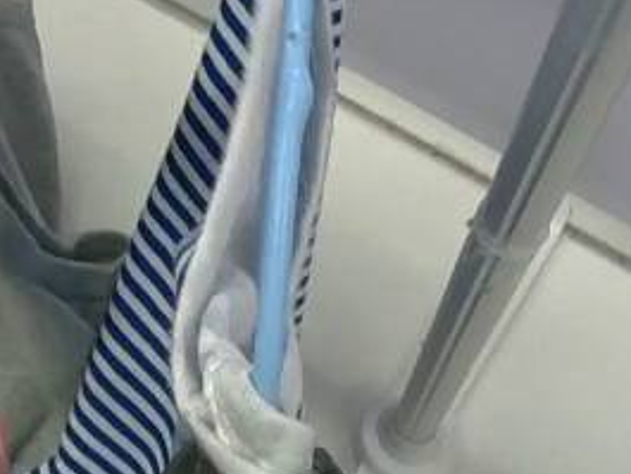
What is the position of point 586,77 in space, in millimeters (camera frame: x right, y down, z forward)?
(63, -37, 227)

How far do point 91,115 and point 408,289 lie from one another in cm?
24.0

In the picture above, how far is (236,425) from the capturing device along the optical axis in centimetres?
12.0

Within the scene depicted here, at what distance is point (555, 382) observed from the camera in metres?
0.565

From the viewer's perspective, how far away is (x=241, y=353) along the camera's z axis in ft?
0.423

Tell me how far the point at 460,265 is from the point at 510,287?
0.062 ft

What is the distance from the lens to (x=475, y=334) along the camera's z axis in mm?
366

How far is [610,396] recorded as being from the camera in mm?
563

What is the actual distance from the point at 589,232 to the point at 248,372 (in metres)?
0.523

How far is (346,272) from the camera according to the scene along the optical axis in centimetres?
58.9

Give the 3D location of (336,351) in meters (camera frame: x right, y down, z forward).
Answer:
(0.012, 0.069, 0.563)

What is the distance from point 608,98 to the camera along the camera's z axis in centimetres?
23.5

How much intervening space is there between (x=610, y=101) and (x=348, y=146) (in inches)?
15.84

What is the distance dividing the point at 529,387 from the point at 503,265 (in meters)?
0.271

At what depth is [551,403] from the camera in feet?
1.830

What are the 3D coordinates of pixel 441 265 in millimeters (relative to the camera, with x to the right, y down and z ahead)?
(79, 19, 596)

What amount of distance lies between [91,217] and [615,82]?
1.391ft

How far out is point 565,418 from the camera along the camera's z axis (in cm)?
55.4
